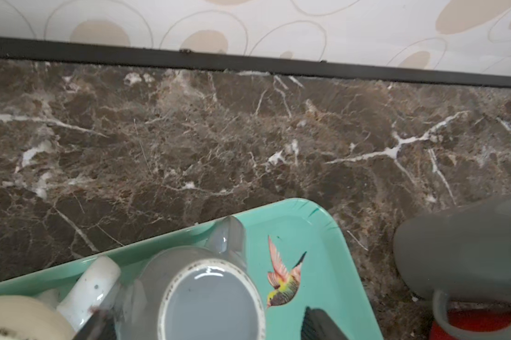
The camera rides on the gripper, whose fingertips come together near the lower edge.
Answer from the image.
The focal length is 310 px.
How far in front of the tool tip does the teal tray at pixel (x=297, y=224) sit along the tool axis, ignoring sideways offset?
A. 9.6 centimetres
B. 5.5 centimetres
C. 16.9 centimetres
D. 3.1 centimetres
C
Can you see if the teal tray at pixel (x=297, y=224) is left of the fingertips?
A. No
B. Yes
A
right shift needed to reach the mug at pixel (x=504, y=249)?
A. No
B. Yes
B
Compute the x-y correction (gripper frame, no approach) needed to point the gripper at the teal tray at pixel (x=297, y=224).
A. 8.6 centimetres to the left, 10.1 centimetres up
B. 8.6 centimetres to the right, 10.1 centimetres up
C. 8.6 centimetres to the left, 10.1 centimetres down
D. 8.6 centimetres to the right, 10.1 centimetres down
D
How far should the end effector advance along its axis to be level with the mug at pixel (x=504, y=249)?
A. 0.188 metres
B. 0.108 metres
B
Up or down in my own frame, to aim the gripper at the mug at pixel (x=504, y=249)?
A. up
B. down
B
